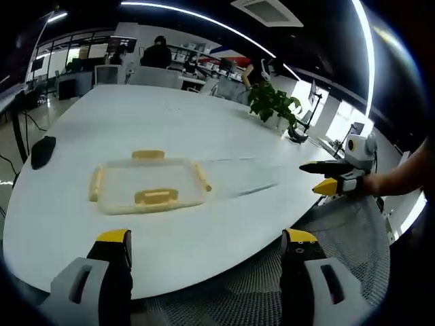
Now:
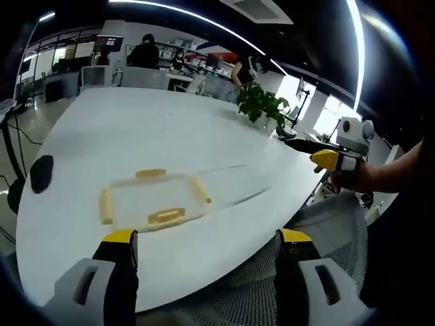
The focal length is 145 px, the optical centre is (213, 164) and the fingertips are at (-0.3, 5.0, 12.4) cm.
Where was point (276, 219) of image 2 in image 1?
[283, 216]
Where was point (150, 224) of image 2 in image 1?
[137, 204]
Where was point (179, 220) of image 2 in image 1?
[171, 204]
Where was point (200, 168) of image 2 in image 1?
[203, 156]
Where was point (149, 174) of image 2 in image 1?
[147, 155]
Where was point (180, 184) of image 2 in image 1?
[179, 169]
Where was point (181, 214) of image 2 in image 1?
[173, 197]
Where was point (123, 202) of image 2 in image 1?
[115, 181]
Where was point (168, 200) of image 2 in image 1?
[163, 182]
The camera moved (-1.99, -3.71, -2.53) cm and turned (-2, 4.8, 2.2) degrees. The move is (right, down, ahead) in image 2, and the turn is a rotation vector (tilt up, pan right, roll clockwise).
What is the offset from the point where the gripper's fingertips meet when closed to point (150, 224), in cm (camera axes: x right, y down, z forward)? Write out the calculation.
In image 1: (137, 204)
Lens distortion: large, but it mostly cancels out here
Corrected for the turn = (137, 204) rotated by (2, -4.8, -2.2) degrees = (123, 204)
Disparity in x = 123 − 150 = -27 px
Pixels from centre = 123 − 213 = -90 px
Depth = (focal length × move right − pixels from centre × move ahead) / disparity = (145 × (-1.99) − (-90) × (-2.53)) / (-27) = (-288.55 − 227.7) / (-27) = -516.25 / (-27) = 19.1 cm
Right of the camera ≈ -9.6 cm
Down from the camera ≈ 9.1 cm
From the fingertips = (right, down, depth) − fingertips = (-9.6, 9.1, 19.1) − (-0.3, 5.0, 12.4) = (-9.3, 4.1, 6.7) cm
If I closed now, would that point be between the fingertips? no
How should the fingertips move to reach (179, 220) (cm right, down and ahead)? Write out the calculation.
In image 1: (171, 204)
Lens distortion: small
Corrected for the turn = (171, 204) rotated by (2, -4.8, -2.2) degrees = (159, 201)
Disparity in x = 159 − 179 = -20 px
Pixels from centre = 159 − 213 = -54 px
Depth = (focal length × move right − pixels from centre × move ahead) / disparity = (145 × (-1.99) − (-54) × (-2.53)) / (-20) = (-288.55 − 136.62) / (-20) = -425.17 / (-20) = 21.3 cm
Right of the camera ≈ -5.5 cm
Down from the camera ≈ 8.8 cm
From the fingertips = (right, down, depth) − fingertips = (-5.5, 8.8, 21.3) − (-0.3, 5.0, 12.4) = (-5.2, 3.8, 8.9) cm
If I closed now, would that point be between the fingertips? no
